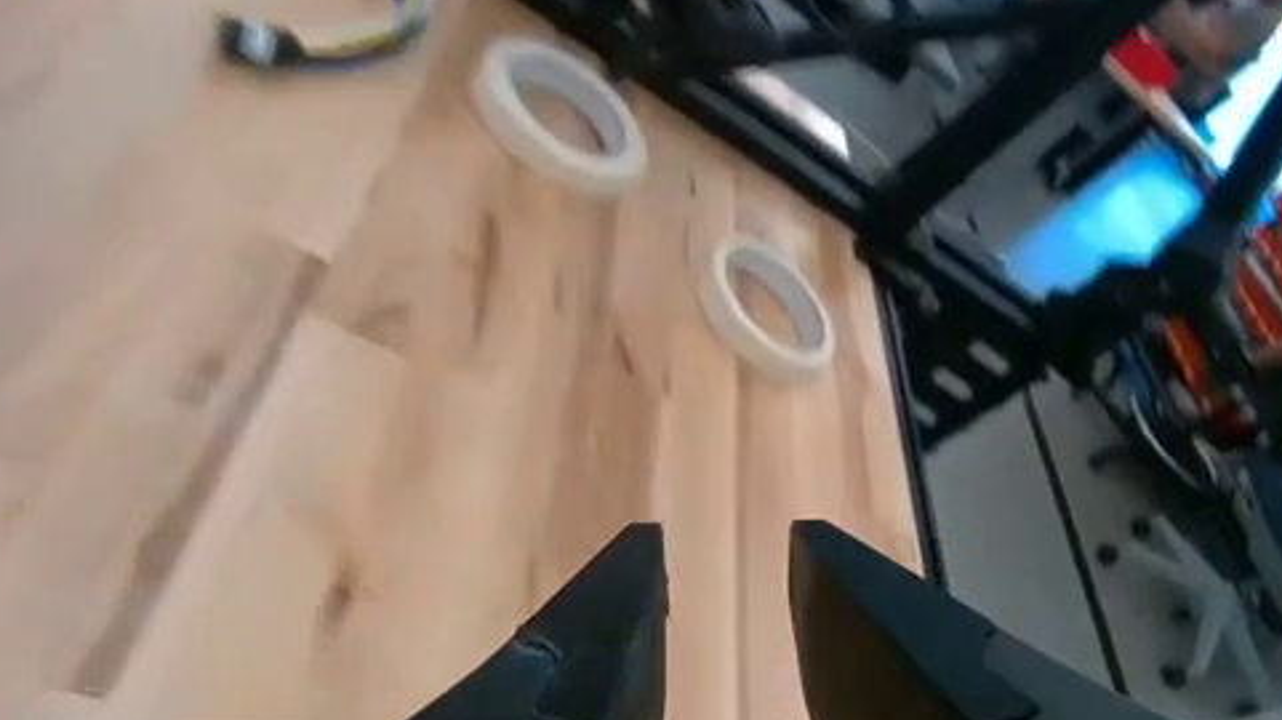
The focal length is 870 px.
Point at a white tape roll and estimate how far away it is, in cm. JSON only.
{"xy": [523, 65], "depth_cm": 53.7}
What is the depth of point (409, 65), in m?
0.484
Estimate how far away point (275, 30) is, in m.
0.410
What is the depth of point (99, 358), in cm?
28.9
